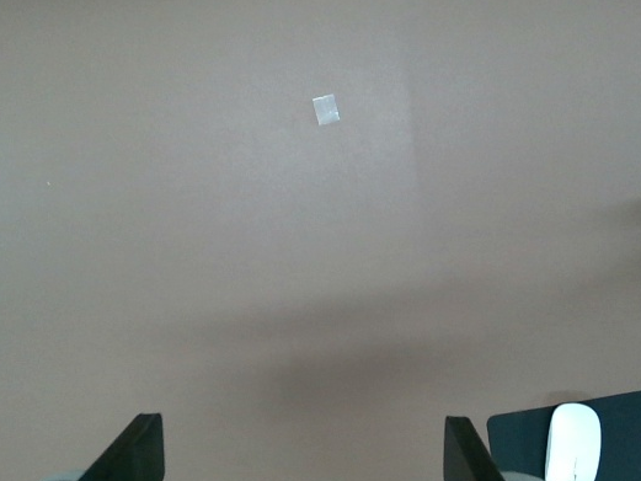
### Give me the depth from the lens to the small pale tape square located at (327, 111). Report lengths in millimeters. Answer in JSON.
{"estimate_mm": 526}

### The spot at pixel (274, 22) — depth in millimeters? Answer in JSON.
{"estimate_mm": 519}

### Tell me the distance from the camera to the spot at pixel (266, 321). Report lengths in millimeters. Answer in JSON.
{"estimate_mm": 550}

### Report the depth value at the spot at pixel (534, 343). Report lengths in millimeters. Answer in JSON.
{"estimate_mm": 543}

